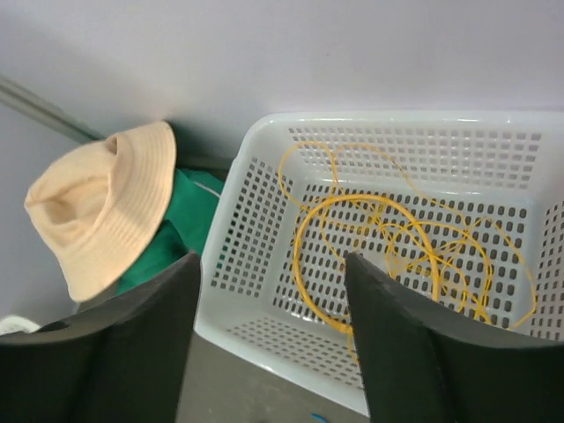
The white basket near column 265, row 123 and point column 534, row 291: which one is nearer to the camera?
Point column 534, row 291 is closer to the camera.
